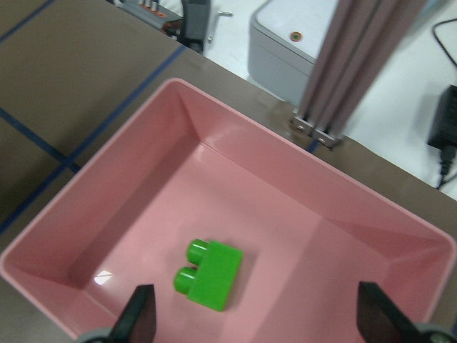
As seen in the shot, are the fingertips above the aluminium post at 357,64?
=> no
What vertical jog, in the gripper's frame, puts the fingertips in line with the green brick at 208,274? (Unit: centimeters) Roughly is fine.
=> down by 7 centimeters
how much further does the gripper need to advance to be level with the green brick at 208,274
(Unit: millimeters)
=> about 172 millimeters
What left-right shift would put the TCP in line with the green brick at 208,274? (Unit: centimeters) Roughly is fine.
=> left by 3 centimeters
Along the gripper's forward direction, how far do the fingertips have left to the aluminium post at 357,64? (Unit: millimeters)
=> about 157 millimeters
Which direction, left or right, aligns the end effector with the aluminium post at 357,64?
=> right
